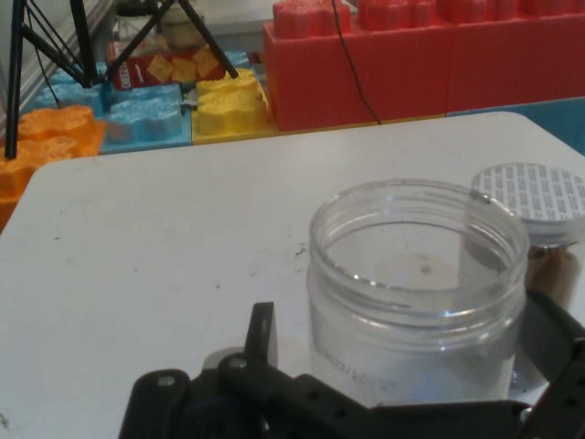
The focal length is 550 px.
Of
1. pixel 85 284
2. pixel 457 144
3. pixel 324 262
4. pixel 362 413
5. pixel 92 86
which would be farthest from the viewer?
pixel 92 86

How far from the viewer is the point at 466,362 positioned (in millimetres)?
147

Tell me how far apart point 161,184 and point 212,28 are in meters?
0.77

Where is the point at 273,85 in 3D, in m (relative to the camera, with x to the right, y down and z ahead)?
(-0.036, -0.214, 0.895)

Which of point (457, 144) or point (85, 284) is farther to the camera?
point (457, 144)

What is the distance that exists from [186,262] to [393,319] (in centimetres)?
32.9

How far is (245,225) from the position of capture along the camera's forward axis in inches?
19.42

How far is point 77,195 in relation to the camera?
55.4cm

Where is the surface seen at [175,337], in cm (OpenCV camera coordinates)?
(-8.1, 8.1, 37.5)

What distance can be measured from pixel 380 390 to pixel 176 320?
0.858 ft

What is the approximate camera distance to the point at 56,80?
1.08 metres

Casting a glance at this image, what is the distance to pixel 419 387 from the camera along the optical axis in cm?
14.8

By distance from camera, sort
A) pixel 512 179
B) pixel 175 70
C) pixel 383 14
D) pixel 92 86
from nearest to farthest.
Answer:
pixel 512 179 → pixel 383 14 → pixel 92 86 → pixel 175 70

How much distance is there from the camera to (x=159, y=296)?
1.351 feet

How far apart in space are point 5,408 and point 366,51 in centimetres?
71.4

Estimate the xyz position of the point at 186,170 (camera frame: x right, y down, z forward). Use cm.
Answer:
(-11.7, -5.1, 59.3)

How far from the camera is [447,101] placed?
0.94 m

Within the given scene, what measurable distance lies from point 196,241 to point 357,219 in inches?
12.26

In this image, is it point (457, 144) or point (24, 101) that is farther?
point (24, 101)

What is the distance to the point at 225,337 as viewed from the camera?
0.37 m

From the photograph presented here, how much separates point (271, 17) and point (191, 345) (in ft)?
3.44

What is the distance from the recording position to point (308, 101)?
887 mm

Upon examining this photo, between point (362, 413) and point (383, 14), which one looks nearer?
point (362, 413)
